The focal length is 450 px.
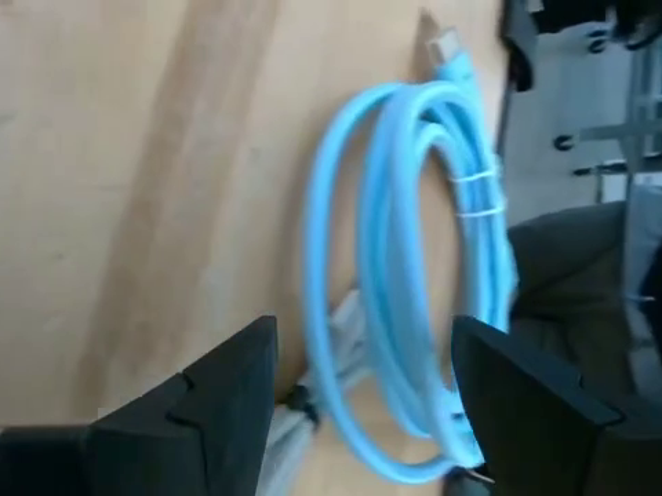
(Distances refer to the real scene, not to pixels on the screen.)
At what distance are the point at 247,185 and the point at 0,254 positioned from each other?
0.059 m

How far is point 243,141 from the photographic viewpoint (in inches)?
4.72

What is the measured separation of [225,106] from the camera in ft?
0.379

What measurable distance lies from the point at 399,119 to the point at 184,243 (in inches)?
2.84

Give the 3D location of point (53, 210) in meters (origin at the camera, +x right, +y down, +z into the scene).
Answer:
(-0.054, -0.007, 0.085)

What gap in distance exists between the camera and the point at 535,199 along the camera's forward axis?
80.27 inches

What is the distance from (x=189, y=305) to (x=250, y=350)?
3.2cm

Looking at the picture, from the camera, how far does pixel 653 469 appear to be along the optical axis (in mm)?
50

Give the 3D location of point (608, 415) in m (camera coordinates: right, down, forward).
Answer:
(0.038, 0.023, 0.061)

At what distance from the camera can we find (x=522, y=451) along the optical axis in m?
0.076

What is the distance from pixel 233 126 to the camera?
0.386 ft

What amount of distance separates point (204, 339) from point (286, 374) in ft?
0.110

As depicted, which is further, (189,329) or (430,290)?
(430,290)

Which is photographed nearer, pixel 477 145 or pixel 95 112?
pixel 95 112

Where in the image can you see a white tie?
[482,207]

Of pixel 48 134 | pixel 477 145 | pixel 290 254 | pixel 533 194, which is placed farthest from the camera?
pixel 533 194

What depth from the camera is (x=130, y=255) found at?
0.319 ft

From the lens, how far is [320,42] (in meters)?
0.142
